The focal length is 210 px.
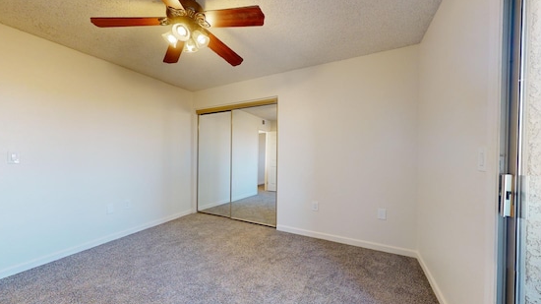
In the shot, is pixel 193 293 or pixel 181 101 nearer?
pixel 193 293

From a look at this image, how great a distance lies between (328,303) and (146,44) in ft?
9.95

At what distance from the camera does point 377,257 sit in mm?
2457

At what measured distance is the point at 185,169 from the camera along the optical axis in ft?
12.5

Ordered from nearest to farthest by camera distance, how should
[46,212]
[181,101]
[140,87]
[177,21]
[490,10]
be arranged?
[490,10]
[177,21]
[46,212]
[140,87]
[181,101]

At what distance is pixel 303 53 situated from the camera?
2.63 metres

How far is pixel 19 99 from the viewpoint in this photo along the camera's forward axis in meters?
1.90

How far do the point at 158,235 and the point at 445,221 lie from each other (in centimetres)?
315

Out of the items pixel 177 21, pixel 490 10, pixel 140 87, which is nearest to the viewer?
pixel 490 10

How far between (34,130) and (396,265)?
13.0 feet

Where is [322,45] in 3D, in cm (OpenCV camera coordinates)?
(55, -118, 245)

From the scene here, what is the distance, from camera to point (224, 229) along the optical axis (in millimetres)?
3166

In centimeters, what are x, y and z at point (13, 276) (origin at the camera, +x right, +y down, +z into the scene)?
(-242, 117, 179)

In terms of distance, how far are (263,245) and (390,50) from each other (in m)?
2.76

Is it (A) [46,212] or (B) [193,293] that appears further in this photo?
(A) [46,212]

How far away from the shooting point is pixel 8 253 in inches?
71.3

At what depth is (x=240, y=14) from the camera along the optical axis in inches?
56.7

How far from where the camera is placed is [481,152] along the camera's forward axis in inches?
48.4

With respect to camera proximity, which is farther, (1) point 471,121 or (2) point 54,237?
(2) point 54,237

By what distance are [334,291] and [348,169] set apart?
4.70ft

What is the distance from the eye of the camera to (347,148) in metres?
2.81

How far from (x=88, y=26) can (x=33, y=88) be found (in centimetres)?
87

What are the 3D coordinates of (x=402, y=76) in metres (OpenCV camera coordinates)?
(1.46, -0.85, 2.54)
